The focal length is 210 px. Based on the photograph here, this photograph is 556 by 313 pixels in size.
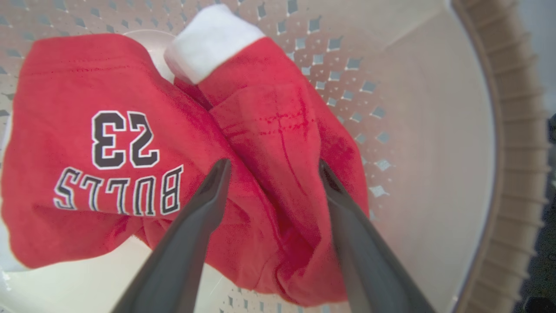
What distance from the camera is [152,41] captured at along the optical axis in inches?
6.43

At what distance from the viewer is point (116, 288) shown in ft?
0.557

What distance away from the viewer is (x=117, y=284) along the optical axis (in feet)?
0.559

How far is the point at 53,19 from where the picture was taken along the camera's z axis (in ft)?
0.395

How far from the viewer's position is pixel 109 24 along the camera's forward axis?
0.484ft

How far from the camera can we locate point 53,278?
0.160 meters

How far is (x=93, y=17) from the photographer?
0.137m

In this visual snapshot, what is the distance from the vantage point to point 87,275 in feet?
0.548
